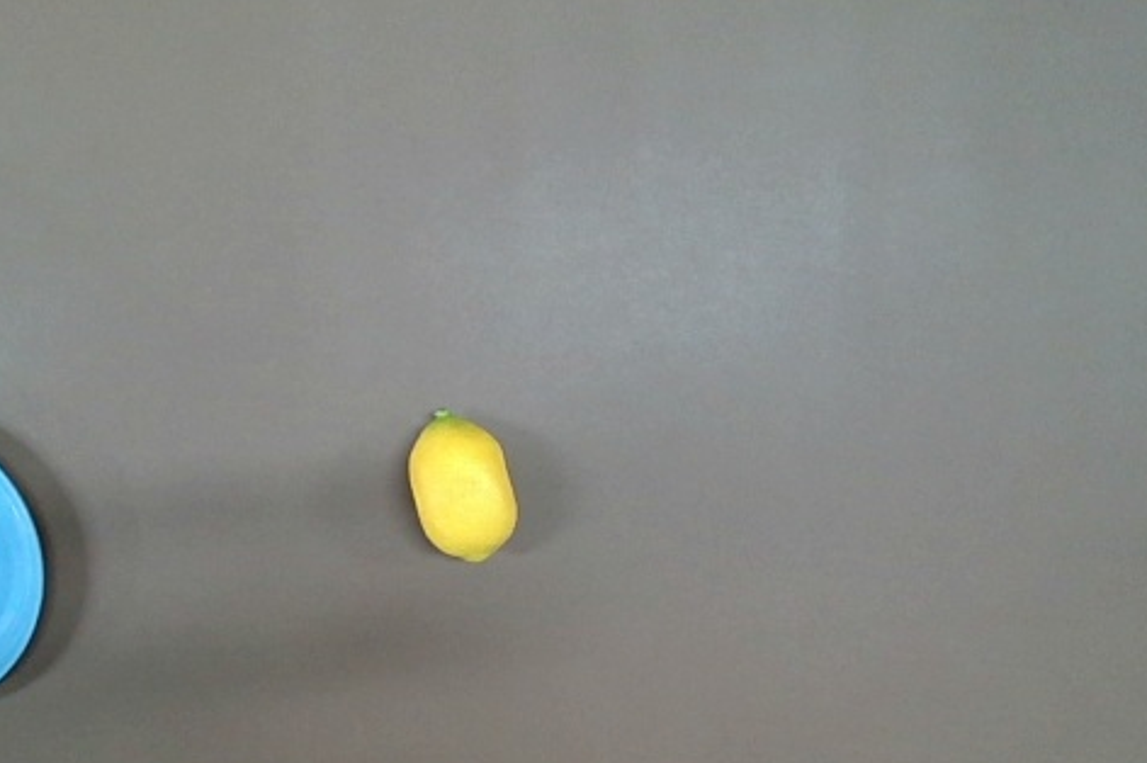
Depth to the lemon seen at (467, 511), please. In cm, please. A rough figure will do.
56 cm
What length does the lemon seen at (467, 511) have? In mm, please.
93 mm
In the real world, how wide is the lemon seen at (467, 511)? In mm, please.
57 mm
